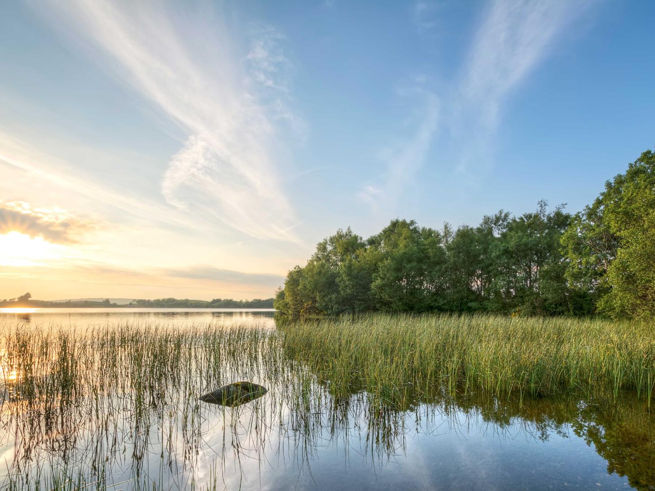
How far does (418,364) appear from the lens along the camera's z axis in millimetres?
8029

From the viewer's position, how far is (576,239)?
20288mm

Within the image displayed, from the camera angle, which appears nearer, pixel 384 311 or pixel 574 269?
pixel 574 269

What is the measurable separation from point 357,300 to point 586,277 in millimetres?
15872

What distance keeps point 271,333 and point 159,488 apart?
9157 mm

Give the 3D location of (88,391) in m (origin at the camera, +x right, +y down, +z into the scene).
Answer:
(-4.28, 2.63, 6.77)

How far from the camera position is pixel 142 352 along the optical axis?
900 cm

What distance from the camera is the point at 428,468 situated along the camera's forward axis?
414 cm

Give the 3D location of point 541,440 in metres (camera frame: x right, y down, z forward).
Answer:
(2.78, 2.53, 4.78)

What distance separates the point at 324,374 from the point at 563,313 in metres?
22.7

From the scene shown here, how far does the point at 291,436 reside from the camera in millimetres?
5042

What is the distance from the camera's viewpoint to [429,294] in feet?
99.3

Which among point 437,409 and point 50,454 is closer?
point 50,454

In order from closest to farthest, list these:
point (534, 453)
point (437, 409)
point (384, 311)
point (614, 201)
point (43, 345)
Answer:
point (534, 453)
point (437, 409)
point (43, 345)
point (614, 201)
point (384, 311)

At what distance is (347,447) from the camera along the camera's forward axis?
4.68 metres

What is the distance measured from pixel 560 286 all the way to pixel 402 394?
72.3 ft

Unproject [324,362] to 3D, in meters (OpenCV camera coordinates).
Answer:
(-0.06, 2.82, 8.96)

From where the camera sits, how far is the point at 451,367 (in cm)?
756

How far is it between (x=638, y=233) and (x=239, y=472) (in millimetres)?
17545

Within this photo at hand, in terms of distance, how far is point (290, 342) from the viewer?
1205cm

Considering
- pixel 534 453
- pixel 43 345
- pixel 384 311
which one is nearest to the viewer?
pixel 534 453

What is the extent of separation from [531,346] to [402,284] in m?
22.0

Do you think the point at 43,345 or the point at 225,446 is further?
the point at 43,345
